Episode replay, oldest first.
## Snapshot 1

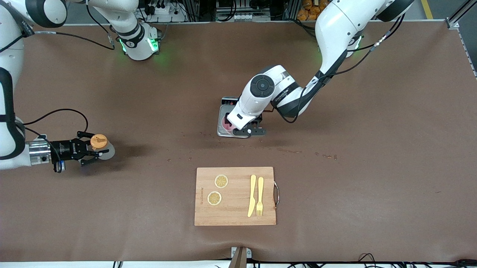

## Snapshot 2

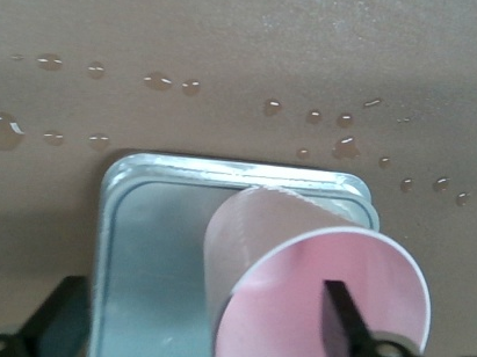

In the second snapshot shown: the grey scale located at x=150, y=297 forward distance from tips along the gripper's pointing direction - 5.6 centimetres
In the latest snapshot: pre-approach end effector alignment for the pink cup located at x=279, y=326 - 3.1 centimetres to the right; 2.5 centimetres down
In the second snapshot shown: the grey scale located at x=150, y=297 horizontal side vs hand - Left
